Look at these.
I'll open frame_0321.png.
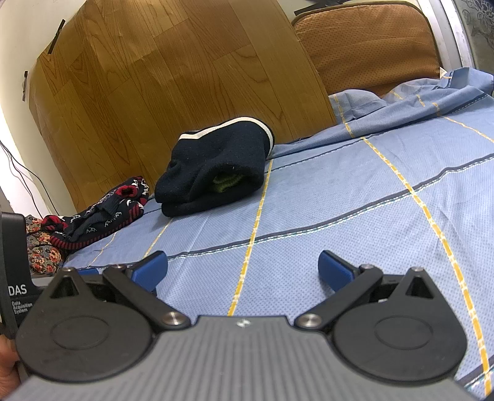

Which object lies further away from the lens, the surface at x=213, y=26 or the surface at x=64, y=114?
The surface at x=64, y=114.
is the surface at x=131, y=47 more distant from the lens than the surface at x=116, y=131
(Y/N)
N.
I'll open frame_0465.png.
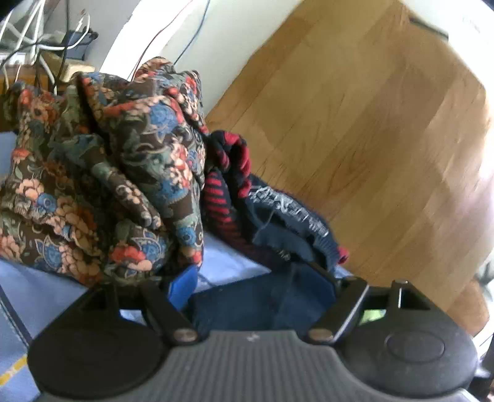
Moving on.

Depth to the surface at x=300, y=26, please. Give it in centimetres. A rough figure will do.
33 centimetres.
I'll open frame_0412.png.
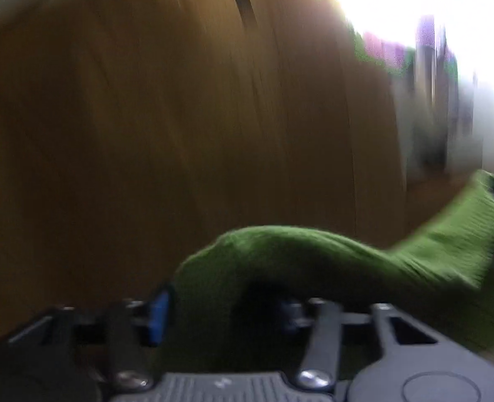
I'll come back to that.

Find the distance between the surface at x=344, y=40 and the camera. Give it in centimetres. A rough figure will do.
38 centimetres.
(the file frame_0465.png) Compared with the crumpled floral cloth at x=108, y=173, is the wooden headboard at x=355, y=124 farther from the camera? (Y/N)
Y.
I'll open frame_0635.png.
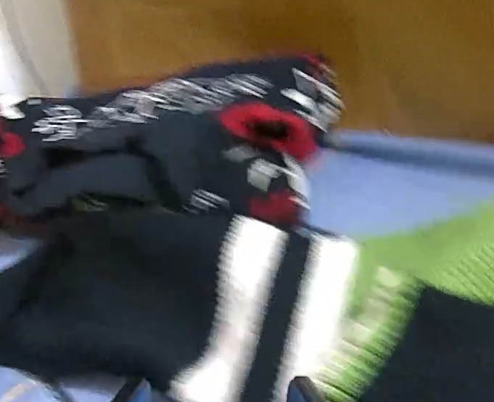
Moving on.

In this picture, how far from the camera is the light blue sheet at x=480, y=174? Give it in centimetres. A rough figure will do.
38 centimetres.
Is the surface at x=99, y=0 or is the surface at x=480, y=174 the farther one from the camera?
The surface at x=99, y=0.
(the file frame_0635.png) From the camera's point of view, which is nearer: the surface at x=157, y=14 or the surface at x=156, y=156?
The surface at x=156, y=156.
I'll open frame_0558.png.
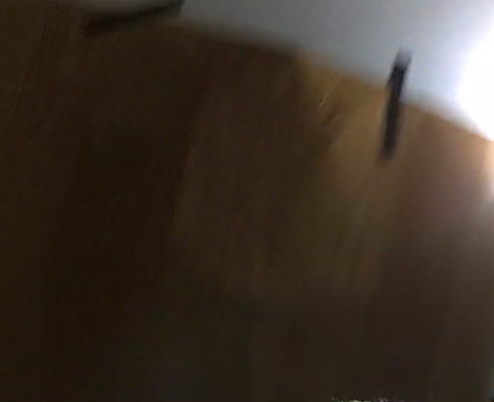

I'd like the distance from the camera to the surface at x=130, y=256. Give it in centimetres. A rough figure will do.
56 centimetres.
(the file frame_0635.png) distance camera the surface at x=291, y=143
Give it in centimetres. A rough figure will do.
39 centimetres.
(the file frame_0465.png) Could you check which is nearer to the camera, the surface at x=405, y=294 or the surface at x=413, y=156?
The surface at x=405, y=294.
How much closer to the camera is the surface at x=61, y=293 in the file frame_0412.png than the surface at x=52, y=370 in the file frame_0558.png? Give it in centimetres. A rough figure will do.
18 centimetres.
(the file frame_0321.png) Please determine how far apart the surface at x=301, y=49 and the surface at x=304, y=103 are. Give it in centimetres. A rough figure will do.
10 centimetres.
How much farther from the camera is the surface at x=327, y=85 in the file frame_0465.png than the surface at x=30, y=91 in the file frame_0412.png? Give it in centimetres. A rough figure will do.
5 centimetres.
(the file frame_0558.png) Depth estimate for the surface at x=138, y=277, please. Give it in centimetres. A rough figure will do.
56 centimetres.
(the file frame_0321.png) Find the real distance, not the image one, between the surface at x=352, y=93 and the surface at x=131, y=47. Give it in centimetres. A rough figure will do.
41 centimetres.
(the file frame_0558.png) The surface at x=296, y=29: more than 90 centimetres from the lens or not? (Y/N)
N.
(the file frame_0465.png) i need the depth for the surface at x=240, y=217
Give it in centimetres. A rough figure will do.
24 centimetres.
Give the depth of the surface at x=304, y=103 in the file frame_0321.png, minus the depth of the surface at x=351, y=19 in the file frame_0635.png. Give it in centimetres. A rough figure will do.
-6 centimetres.
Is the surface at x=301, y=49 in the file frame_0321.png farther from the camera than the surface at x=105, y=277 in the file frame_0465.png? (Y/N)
Y.
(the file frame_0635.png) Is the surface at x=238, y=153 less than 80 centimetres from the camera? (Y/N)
Y.
